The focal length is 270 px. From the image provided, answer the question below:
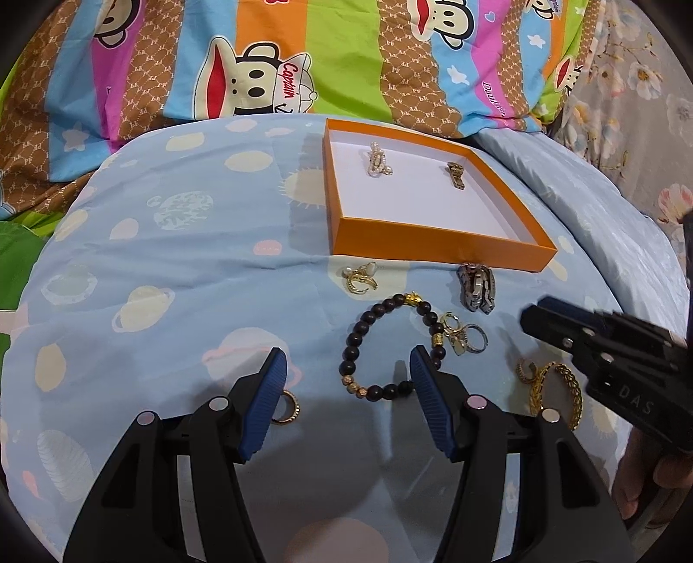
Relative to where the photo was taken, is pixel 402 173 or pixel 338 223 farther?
pixel 402 173

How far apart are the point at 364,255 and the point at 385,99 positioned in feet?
1.308

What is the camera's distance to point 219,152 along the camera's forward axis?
0.245 metres

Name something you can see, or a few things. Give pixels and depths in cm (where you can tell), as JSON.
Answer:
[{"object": "bed", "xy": [173, 260], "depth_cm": 15.0}, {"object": "dark bead bracelet", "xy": [353, 342]}]

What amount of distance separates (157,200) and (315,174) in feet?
0.494

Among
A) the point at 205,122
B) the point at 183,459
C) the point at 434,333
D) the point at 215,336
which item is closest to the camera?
the point at 183,459

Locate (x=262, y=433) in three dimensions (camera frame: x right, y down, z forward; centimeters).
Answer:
(-2.9, 5.3, 7.9)

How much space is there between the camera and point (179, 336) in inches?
4.77

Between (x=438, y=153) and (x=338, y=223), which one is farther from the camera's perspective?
(x=438, y=153)

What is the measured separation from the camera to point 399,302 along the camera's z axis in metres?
0.160

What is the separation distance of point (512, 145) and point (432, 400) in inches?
21.15

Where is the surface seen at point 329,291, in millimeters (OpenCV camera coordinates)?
(-10, 6, 159)

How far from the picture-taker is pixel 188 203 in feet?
0.607

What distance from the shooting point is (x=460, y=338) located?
0.151 meters

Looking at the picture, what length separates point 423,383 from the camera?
9.8cm

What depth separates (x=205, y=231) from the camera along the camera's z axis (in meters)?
0.170

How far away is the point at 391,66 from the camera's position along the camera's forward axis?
0.388 meters

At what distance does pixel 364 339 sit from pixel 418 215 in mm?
133
